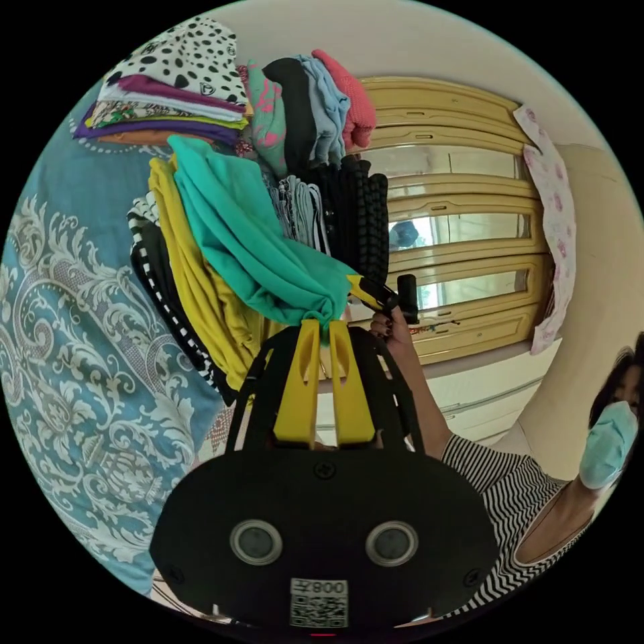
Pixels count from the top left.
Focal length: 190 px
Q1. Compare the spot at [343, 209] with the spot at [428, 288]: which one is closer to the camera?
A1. Going with the spot at [343, 209].

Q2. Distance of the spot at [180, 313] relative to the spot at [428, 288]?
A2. Somewhere around 1.674 m.

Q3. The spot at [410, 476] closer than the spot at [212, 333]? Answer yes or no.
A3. yes

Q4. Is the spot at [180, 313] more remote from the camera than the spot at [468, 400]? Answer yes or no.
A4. no

